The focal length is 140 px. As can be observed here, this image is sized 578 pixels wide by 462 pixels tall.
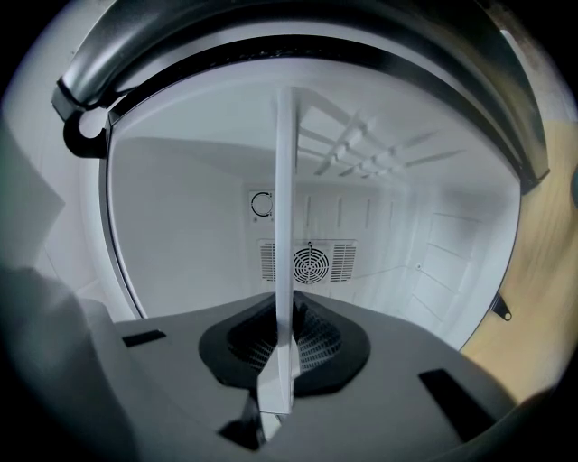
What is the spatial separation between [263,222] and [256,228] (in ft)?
0.058

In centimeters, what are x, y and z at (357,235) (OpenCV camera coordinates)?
(13.3, 1.5, 25.3)

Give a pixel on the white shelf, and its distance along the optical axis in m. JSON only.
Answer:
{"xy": [285, 207], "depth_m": 0.072}

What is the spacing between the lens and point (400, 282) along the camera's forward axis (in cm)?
27.1

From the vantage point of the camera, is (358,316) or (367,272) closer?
(358,316)

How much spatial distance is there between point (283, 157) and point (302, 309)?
3.65 inches

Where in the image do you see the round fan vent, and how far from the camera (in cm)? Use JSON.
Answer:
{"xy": [309, 263], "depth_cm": 26.2}

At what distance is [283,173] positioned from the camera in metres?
0.069

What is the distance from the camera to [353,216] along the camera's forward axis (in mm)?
245

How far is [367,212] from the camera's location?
243 millimetres

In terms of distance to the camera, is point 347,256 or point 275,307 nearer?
point 275,307

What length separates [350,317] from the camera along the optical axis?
66 millimetres

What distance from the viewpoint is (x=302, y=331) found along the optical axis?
0.082 metres

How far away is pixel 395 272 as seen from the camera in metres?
0.267

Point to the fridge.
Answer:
(181, 226)

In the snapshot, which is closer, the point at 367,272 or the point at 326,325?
the point at 326,325

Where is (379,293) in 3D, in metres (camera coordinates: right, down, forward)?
(0.219, 0.159, 0.278)

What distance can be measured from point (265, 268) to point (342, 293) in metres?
0.182

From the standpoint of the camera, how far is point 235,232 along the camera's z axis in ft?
0.820

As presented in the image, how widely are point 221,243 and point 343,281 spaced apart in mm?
257
